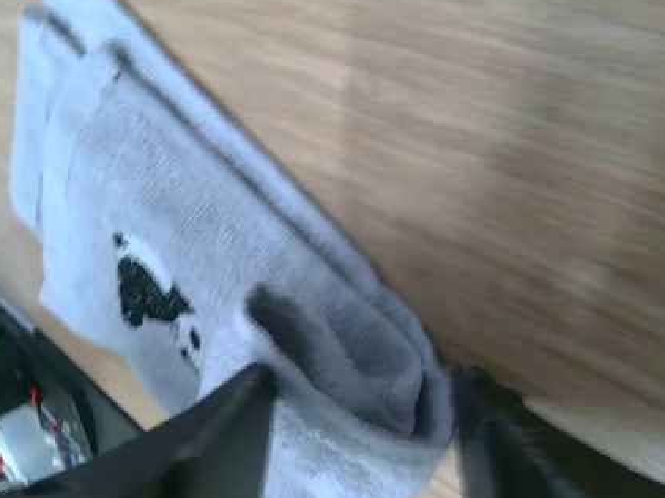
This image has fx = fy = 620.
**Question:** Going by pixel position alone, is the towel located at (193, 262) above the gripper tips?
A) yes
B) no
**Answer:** A

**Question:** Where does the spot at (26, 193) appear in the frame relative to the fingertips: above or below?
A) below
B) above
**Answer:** B

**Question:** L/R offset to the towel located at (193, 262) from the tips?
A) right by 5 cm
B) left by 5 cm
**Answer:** B

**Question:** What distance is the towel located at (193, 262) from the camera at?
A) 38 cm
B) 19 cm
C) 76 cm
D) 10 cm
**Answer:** B

